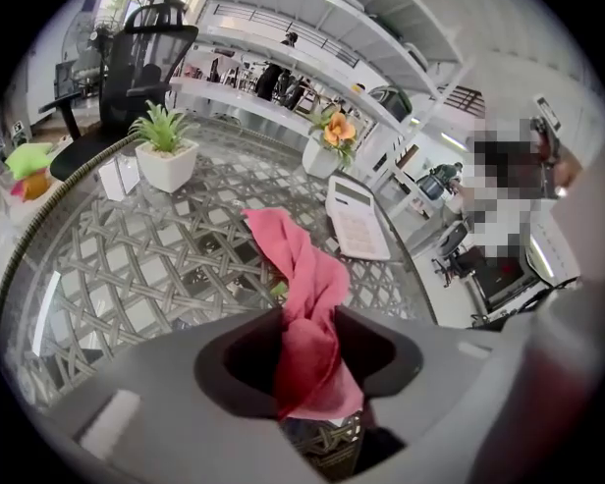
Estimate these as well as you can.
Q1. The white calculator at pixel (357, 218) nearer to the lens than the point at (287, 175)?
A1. yes

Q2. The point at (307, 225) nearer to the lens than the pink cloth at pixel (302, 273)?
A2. no

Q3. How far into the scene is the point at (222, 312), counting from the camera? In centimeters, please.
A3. 10.9 cm

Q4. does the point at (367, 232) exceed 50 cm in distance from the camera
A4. no

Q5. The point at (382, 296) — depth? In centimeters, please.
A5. 21.1 cm

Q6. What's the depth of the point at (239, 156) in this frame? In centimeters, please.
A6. 25.6 cm

